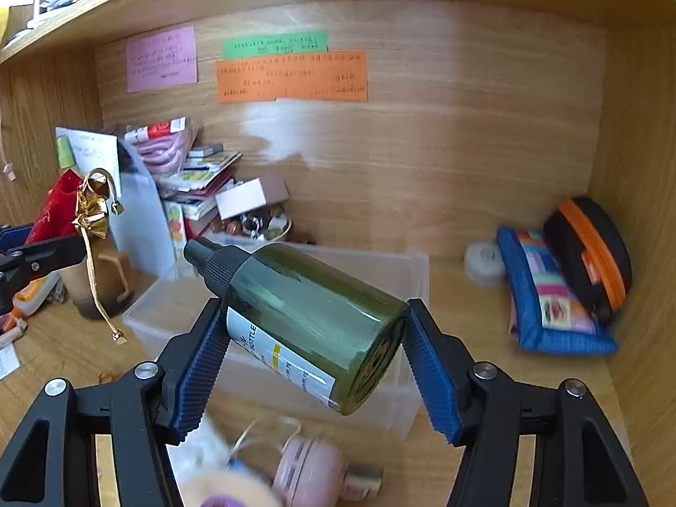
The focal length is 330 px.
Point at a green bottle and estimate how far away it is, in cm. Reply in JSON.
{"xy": [331, 332], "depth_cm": 9.0}
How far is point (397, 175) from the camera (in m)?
0.42
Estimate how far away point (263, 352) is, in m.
0.10
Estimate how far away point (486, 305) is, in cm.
35.5
